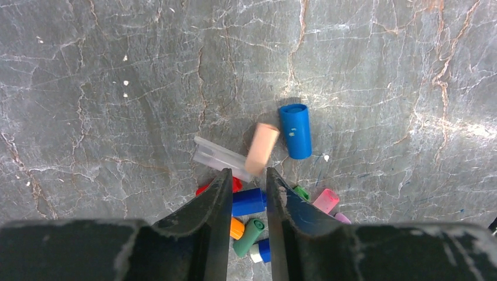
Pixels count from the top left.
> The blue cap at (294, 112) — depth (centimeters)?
14.2 centimeters
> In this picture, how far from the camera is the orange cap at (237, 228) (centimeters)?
18.4 centimeters
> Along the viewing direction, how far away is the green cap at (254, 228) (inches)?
7.3 inches
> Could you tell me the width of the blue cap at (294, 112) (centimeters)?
1.5 centimeters
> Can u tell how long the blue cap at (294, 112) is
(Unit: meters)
0.033 meters
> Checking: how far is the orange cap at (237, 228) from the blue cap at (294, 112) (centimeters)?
9.6 centimeters
